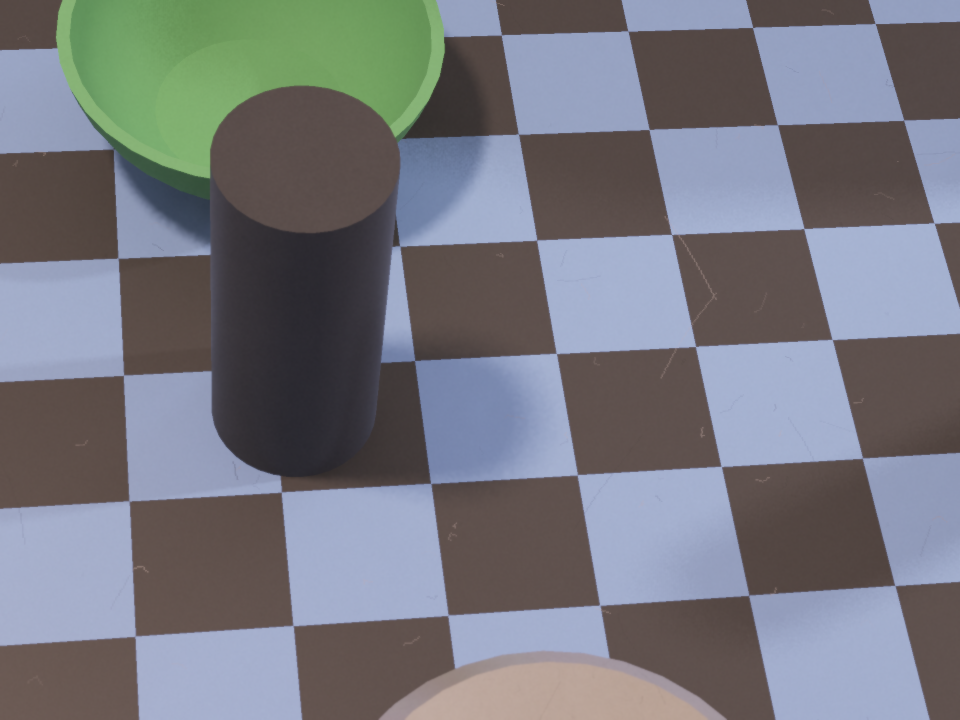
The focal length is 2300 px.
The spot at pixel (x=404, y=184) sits 55cm from the camera.
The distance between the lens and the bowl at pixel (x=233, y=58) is 56cm.
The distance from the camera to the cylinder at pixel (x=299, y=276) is 44cm.
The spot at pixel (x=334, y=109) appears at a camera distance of 45cm.
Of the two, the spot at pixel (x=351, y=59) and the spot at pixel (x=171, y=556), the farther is the spot at pixel (x=351, y=59).
